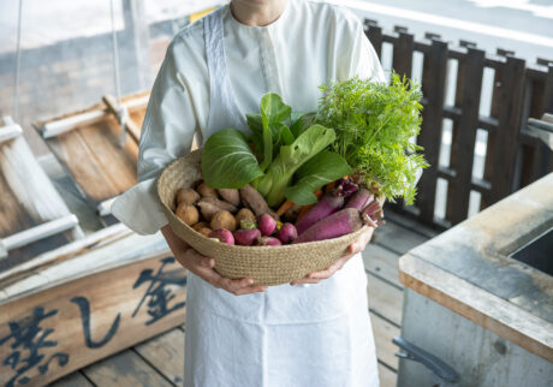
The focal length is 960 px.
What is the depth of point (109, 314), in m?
2.943
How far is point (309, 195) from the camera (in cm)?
180.5
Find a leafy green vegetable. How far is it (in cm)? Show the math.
Location: (376, 131)
Edge pixels: (348, 79), (412, 200)
Apparent size = sqrt((412 - 348)**2 + (200 - 79)**2) = 137 px
Physical size ~ 26.2 cm
Depth = focal length * physical size / apparent size = 960 * 26.2 / 137 = 183.6 cm
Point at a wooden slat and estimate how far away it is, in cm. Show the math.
Location: (432, 124)
Edge pixels: (427, 222), (436, 40)
Apparent size = sqrt((436 - 427)**2 + (222 - 40)**2) = 182 px
Physical size ~ 67.4 cm
Depth = focal length * physical size / apparent size = 960 * 67.4 / 182 = 355.5 cm
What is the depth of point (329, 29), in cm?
198.2
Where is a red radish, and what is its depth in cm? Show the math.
Location: (333, 226)
Edge pixels: (293, 242), (360, 216)
Apparent size = sqrt((360 - 293)**2 + (242 - 216)**2) = 72 px
Physical size ~ 13.0 cm
Depth = focal length * physical size / apparent size = 960 * 13.0 / 72 = 173.3 cm
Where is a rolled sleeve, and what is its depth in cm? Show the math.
Location: (158, 146)
Edge pixels: (136, 232), (182, 52)
Apparent size = sqrt((182 - 136)**2 + (232 - 52)**2) = 186 px
Physical size ~ 37.6 cm
Depth = focal length * physical size / apparent size = 960 * 37.6 / 186 = 194.1 cm
